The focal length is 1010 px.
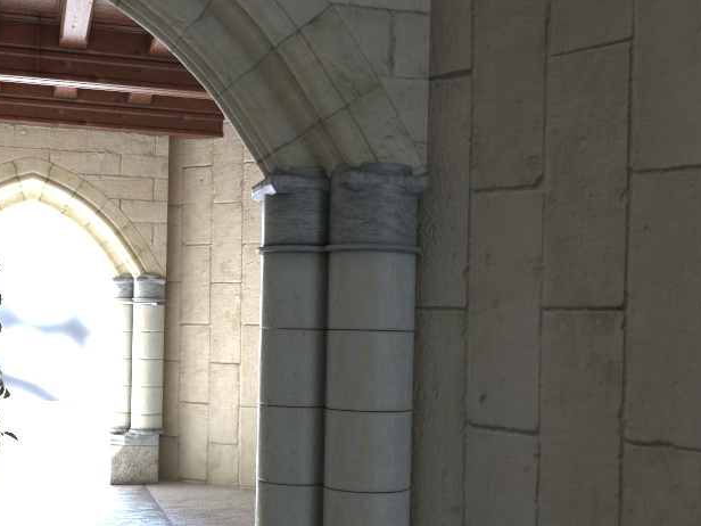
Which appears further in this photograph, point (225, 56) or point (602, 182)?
point (225, 56)

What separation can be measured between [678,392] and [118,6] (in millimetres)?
1879

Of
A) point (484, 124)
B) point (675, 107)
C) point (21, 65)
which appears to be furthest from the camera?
point (21, 65)

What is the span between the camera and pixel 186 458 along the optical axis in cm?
853

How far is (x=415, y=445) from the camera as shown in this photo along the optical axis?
9.89 ft

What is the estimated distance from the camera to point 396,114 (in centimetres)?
296

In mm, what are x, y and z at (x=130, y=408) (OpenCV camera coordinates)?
(-1878, 1234, 8465)

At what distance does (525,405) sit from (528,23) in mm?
1049

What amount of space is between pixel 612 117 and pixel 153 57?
4.86 meters

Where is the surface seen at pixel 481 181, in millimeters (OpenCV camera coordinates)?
(374, -229, 2924)

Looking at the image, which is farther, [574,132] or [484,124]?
[484,124]

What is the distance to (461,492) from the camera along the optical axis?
114 inches

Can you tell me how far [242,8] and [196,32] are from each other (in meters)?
0.16

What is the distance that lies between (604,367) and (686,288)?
0.29 metres

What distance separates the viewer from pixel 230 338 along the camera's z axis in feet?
27.6

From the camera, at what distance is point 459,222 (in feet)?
9.74

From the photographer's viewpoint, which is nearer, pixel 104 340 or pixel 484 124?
pixel 484 124

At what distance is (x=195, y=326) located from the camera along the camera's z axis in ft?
28.2

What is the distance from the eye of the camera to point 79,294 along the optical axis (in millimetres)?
10076

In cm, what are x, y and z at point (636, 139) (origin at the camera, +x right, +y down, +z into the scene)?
(72, -31, 260)

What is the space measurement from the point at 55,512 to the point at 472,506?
4.78 meters

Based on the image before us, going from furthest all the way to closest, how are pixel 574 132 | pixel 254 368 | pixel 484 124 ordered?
pixel 254 368, pixel 484 124, pixel 574 132

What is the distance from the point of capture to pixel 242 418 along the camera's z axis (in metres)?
8.30
